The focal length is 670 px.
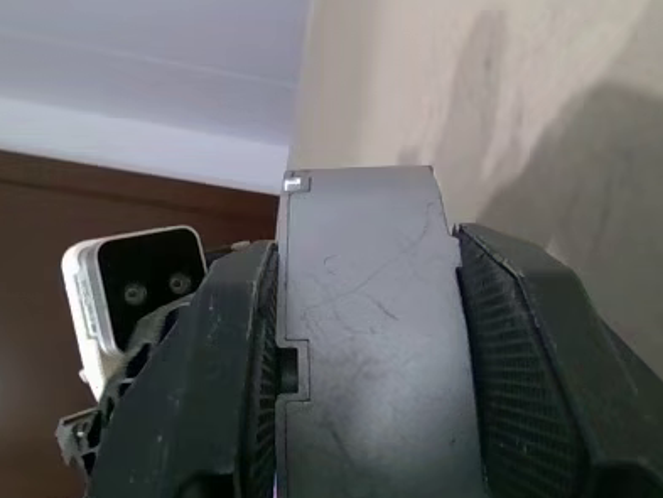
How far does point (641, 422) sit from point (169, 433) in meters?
0.044

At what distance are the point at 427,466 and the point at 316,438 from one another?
1.4 centimetres

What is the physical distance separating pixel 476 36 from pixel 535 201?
8.1cm

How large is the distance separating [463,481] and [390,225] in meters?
0.037

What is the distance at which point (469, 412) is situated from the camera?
8.3 centimetres

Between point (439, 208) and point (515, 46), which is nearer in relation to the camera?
point (439, 208)

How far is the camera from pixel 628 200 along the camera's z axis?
12.6cm

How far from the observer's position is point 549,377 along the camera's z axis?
67mm

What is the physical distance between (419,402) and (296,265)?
25mm

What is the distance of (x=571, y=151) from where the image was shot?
0.490 feet

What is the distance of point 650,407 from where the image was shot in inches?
2.57

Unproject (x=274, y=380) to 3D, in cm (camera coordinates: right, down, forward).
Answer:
(-0.7, 1.5, 7.9)

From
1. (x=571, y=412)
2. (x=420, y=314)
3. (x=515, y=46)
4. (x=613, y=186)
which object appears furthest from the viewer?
(x=515, y=46)

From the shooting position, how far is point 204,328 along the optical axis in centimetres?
7.2

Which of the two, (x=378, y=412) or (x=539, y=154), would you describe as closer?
(x=378, y=412)

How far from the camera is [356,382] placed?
84 millimetres

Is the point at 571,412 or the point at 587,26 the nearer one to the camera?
the point at 571,412

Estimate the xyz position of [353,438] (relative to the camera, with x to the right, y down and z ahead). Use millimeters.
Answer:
(3, 23, 82)

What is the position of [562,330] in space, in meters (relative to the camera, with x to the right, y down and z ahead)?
(0.024, 0.008, 0.070)

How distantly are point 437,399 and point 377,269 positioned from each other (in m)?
0.020

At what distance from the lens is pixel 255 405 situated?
0.219 feet

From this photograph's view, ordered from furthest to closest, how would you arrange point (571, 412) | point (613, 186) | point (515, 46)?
point (515, 46) → point (613, 186) → point (571, 412)

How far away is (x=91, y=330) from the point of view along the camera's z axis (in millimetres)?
238
